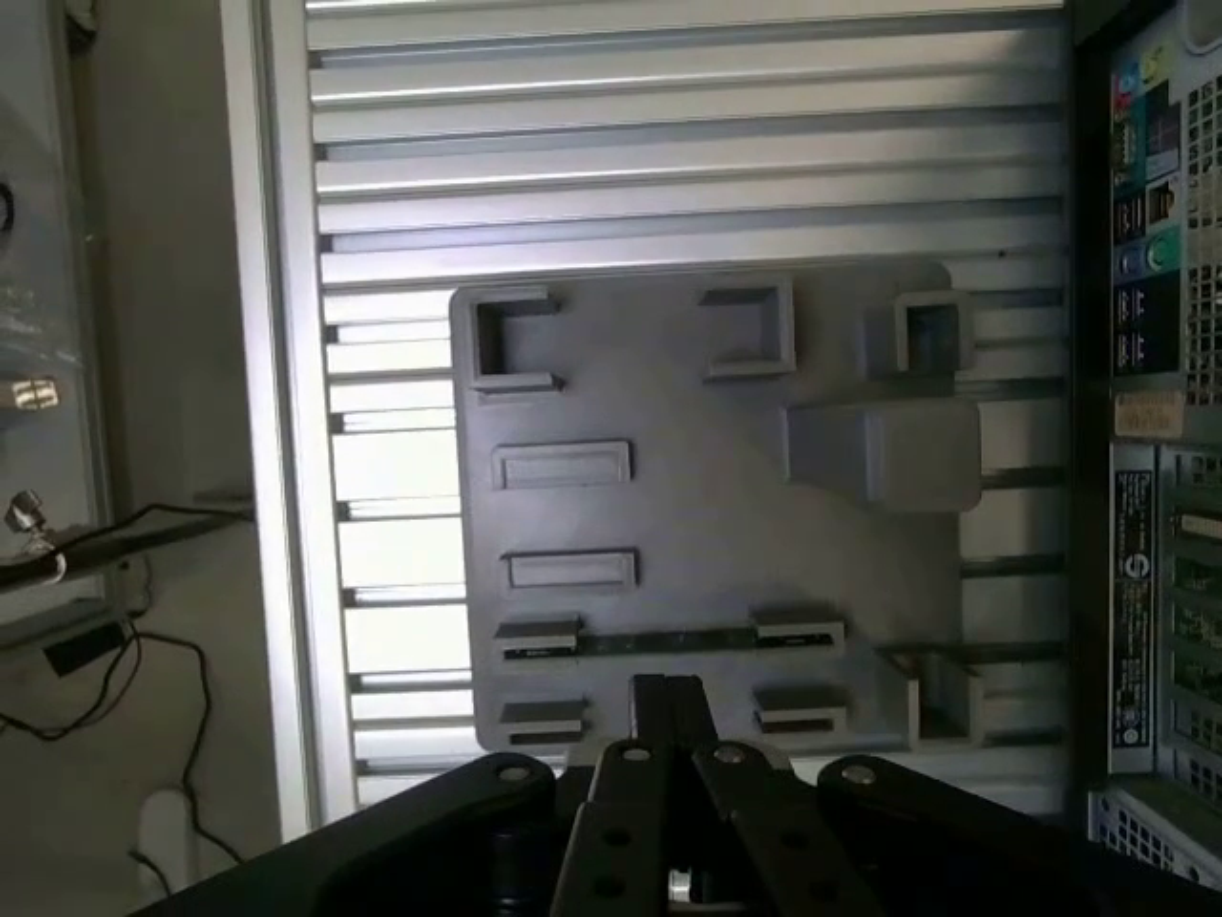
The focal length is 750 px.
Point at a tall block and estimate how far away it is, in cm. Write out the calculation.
Location: (879, 447)
Edge pixels: (883, 402), (883, 509)
Span in the image = 509 - 402 = 107 px
Actual span: about 2.7 cm
Distance from the camera = focal length * actual span / span in the image = 750 * 2.7 / 107 = 18.9 cm
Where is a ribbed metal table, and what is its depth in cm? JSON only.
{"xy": [669, 170], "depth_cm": 32.9}
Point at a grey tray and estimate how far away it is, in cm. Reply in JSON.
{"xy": [690, 509], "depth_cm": 32.6}
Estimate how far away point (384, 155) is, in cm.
33.3
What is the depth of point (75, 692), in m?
1.25
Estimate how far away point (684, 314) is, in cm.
32.4
